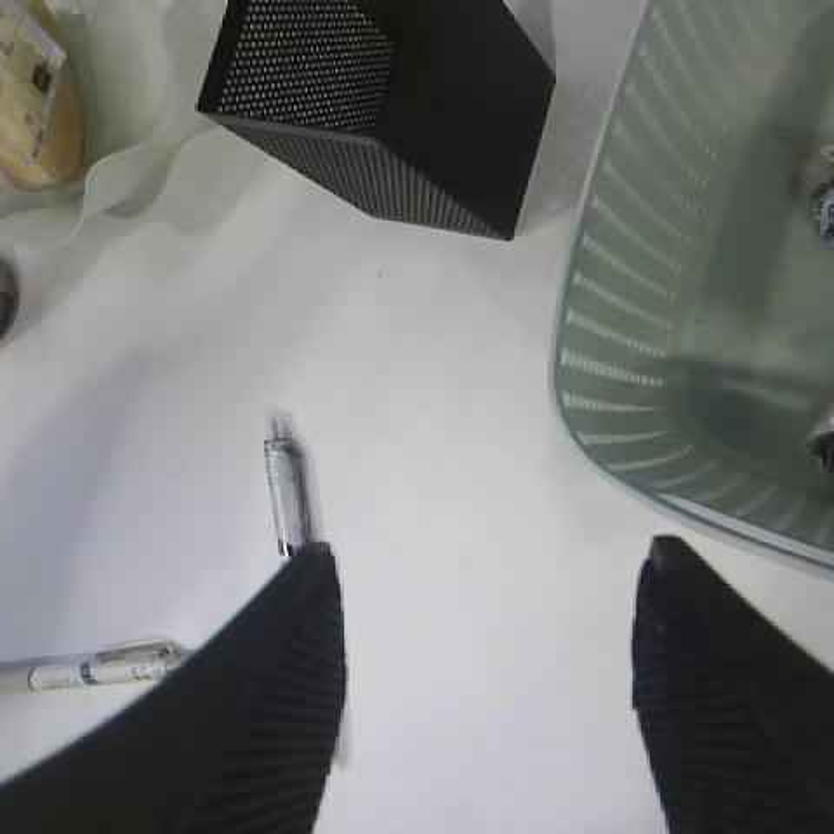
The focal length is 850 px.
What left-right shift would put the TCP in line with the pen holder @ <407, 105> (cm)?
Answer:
1.9cm to the left
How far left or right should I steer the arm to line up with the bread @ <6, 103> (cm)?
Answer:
21.7cm to the left
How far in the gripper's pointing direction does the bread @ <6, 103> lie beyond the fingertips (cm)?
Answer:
32.9cm
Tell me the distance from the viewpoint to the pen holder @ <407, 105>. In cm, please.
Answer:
25.8cm
